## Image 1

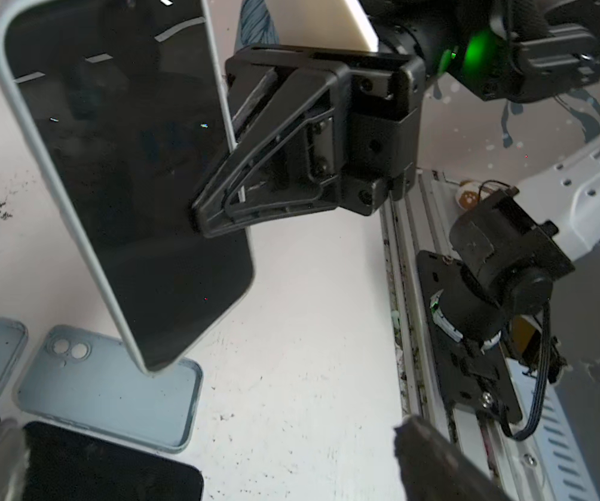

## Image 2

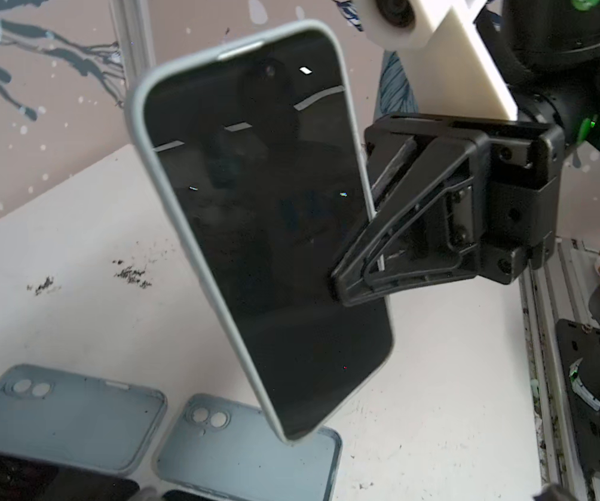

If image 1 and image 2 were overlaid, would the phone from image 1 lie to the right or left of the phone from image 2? left
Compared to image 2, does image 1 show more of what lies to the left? no
